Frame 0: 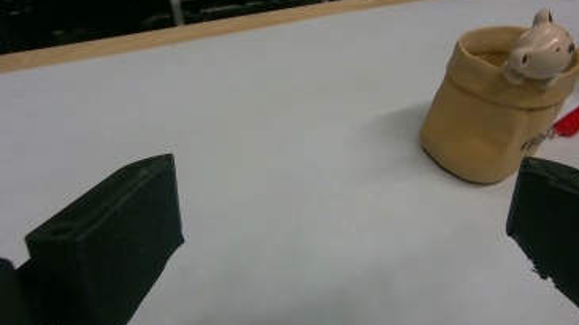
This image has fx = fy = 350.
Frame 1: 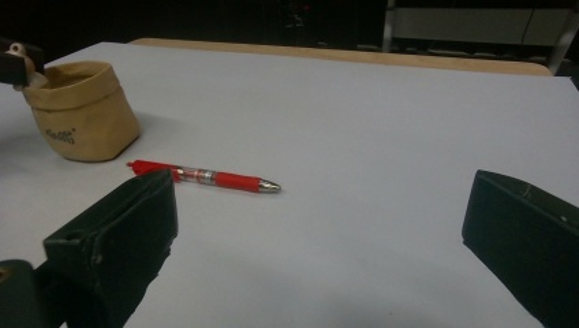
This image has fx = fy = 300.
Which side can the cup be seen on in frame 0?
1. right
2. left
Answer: 1
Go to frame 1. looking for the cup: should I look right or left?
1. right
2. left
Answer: 2
